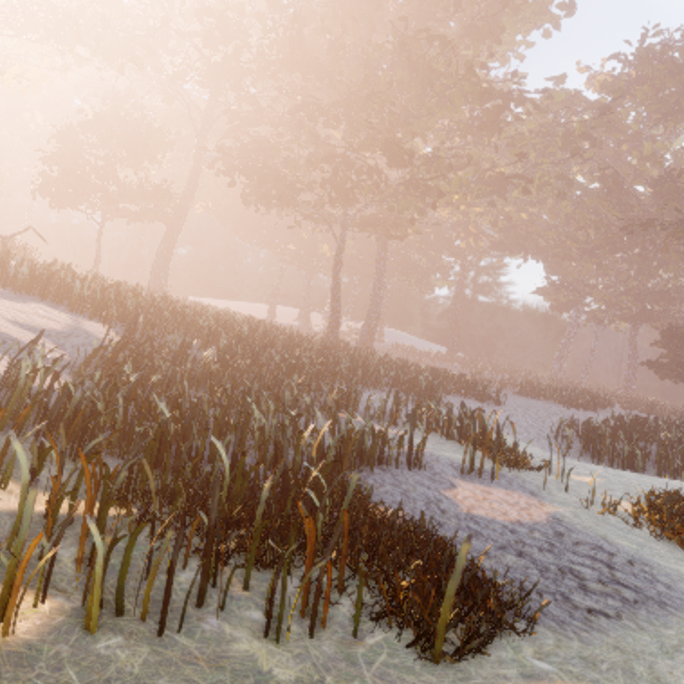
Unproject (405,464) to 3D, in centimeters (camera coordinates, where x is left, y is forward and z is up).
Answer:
(-126, 1302, -260)

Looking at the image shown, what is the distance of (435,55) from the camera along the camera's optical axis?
36613mm

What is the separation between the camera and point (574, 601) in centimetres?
717

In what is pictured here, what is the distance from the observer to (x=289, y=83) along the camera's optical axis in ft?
122

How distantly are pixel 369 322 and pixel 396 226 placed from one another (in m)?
9.10

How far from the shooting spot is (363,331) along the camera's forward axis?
49.2 meters

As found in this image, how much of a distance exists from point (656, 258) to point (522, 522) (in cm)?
5508

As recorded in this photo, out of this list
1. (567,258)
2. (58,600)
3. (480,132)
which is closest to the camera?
(58,600)

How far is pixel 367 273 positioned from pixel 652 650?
215 feet

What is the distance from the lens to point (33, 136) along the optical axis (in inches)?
2074

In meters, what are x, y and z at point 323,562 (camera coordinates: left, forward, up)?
(0.19, 5.09, -1.86)

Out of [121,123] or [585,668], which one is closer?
[585,668]

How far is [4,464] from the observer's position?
6.95m

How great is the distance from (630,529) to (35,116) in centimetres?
5780

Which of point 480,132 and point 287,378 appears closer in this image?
point 287,378

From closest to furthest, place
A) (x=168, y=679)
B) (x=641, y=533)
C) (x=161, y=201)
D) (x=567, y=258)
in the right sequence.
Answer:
(x=168, y=679), (x=641, y=533), (x=161, y=201), (x=567, y=258)

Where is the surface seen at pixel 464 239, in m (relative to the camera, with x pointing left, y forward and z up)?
(-12.64, 63.77, 11.29)

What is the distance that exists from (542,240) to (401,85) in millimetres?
33218

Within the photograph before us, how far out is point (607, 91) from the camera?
5489cm

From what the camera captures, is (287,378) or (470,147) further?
(470,147)

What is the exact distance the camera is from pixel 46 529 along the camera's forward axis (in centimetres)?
566

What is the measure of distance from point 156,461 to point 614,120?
59102 mm

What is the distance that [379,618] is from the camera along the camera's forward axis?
563cm
